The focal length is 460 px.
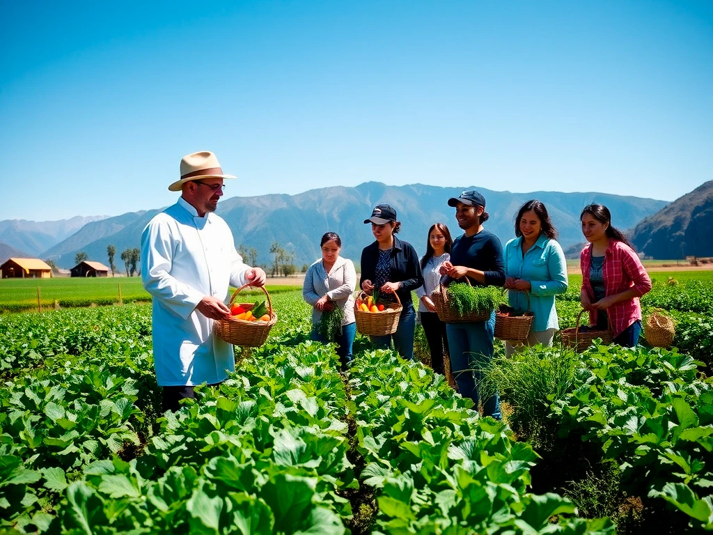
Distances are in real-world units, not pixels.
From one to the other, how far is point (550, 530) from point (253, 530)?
110 cm

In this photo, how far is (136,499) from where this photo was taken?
1.97 metres

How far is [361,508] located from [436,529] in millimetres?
1673

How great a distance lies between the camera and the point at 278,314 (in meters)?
15.9

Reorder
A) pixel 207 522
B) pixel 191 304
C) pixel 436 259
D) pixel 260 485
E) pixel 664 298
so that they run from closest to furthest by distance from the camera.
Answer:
pixel 207 522 < pixel 260 485 < pixel 191 304 < pixel 436 259 < pixel 664 298

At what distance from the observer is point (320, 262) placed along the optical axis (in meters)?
6.42

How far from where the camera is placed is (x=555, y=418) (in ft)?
12.3

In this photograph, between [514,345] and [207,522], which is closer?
[207,522]

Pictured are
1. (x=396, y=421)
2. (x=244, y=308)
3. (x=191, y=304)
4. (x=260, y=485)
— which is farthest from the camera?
(x=244, y=308)

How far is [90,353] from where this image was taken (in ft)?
24.9

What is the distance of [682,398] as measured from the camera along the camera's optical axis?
3172mm

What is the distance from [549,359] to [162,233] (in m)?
3.53

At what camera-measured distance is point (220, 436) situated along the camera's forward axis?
2.42 metres

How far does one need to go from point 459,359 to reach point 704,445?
252 cm

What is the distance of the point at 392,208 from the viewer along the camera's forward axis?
5938 millimetres

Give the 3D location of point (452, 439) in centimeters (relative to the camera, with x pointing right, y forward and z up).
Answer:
(53, 253, -94)

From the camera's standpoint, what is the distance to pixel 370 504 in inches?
128

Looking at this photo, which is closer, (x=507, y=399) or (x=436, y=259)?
(x=507, y=399)

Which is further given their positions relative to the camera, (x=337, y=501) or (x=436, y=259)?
(x=436, y=259)

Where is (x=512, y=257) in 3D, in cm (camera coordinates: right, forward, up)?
(171, 505, 11)

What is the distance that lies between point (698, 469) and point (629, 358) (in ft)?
7.29

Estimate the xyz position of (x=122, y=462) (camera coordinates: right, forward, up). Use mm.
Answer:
(-1185, 2336, -988)

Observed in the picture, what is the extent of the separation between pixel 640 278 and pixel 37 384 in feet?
19.0
